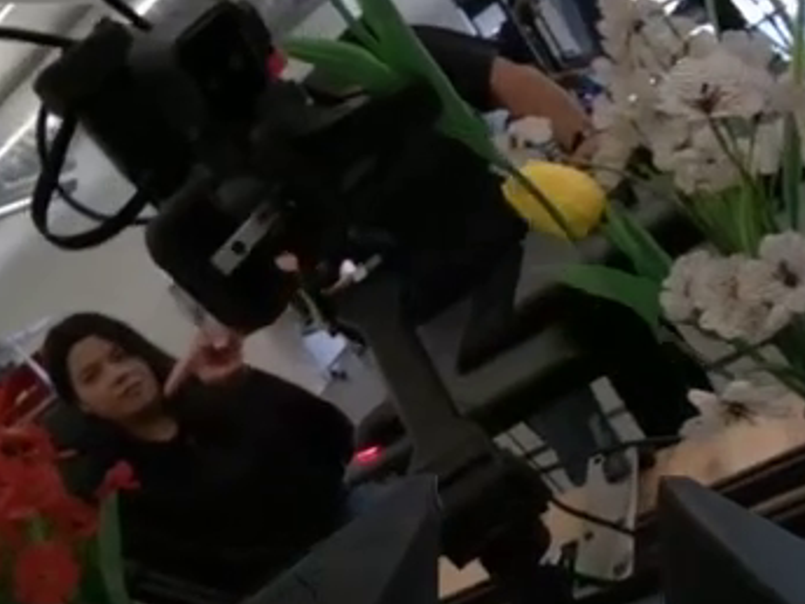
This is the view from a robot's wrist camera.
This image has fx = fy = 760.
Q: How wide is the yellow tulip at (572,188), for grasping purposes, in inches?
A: 1.2
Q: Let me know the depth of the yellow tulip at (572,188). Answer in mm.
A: 349
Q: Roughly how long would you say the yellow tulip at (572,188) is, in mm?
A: 50
